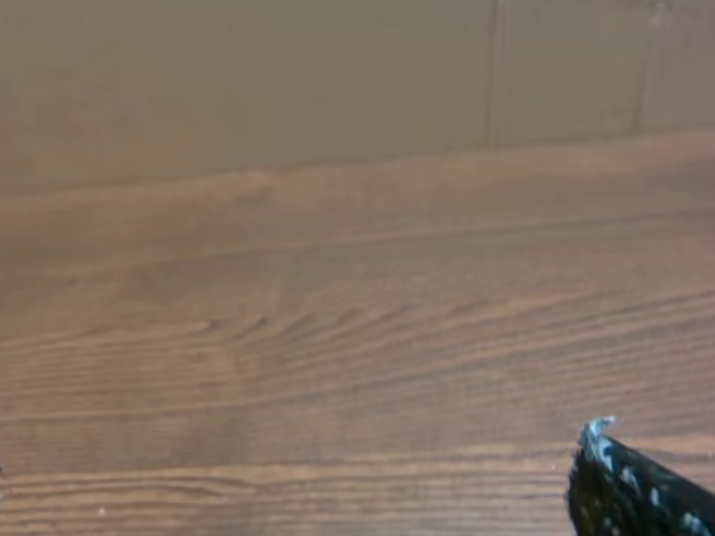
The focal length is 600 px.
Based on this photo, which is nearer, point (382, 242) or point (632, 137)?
point (382, 242)

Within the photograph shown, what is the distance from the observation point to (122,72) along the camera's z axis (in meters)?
0.554

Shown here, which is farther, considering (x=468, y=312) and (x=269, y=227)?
(x=269, y=227)

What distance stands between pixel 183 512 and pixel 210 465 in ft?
0.095

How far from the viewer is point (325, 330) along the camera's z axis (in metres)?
0.388

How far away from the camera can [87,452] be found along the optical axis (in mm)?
310

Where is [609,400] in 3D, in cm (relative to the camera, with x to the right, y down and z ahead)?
(12.9, 6.9, 32.9)

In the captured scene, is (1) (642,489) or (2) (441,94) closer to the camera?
(1) (642,489)

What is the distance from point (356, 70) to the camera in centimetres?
57.3

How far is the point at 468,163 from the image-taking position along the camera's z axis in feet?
1.943

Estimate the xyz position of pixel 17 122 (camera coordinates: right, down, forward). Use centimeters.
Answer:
(-34.7, -14.9, 57.1)

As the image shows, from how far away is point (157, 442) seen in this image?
12.35 inches

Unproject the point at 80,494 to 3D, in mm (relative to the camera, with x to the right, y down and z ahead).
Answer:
(-138, 113, 287)

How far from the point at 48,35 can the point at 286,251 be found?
1.046 ft

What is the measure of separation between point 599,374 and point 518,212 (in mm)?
189

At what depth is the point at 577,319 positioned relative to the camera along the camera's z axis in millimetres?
386

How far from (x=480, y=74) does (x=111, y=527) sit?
496mm

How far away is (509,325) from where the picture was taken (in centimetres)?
38.4

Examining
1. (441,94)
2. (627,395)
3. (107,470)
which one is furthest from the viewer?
(441,94)

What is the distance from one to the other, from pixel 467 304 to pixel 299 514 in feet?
0.603

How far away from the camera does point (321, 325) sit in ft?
1.292

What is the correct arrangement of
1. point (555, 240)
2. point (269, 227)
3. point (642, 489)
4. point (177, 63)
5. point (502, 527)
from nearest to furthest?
point (642, 489), point (502, 527), point (555, 240), point (269, 227), point (177, 63)

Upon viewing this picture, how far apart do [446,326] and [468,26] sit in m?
0.317
